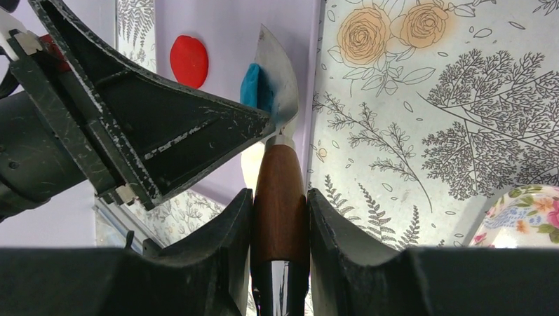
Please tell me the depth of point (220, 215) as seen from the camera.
Roughly 107mm
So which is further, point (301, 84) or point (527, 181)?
Point (301, 84)
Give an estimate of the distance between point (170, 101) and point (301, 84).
Roughly 123mm
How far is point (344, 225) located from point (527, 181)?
Roughly 140mm
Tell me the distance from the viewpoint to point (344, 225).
Roughly 96mm
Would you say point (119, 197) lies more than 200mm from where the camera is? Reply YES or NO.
NO
